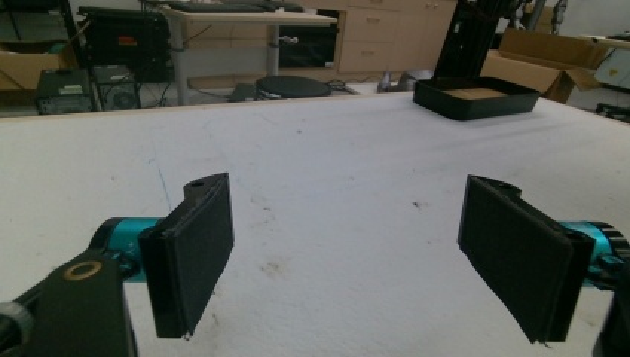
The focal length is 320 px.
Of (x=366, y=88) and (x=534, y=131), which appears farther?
(x=366, y=88)

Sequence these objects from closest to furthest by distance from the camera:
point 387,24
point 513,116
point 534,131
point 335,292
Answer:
1. point 335,292
2. point 534,131
3. point 513,116
4. point 387,24

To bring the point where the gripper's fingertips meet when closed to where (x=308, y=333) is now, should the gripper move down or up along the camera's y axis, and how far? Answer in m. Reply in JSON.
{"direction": "down", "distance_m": 0.066}

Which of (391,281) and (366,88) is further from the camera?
(366,88)

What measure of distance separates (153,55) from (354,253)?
2.525 m

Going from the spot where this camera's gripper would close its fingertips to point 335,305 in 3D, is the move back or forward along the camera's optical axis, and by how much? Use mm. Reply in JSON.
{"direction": "forward", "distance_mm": 54}

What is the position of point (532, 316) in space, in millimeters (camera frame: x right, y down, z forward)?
(48, 30, 70)

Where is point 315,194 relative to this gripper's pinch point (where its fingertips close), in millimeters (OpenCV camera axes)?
(-9, 5, 141)

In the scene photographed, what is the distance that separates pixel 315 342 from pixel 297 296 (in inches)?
1.05

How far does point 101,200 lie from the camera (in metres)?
0.222

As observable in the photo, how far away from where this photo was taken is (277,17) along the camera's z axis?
56.37 inches

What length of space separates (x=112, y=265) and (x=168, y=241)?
0.011m

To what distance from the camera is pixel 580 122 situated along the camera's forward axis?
0.493 m

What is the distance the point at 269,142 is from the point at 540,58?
2157mm

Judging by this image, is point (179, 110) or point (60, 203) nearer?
point (60, 203)

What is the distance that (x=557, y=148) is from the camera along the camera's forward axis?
393 mm

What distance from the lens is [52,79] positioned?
50.72 inches

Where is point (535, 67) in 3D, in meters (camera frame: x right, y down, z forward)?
(1.212, -0.610, 1.759)

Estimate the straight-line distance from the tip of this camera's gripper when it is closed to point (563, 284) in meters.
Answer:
0.065

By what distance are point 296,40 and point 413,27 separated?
1118mm

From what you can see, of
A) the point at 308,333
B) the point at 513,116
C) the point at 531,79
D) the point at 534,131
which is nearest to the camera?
the point at 308,333

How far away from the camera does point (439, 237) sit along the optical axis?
22.4cm

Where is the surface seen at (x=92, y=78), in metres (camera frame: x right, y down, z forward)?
(-0.977, -0.442, 1.405)

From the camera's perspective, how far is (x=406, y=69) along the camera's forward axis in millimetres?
3093

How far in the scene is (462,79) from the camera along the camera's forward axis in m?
0.560

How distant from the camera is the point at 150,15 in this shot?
212.7cm

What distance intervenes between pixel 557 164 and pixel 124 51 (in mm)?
2593
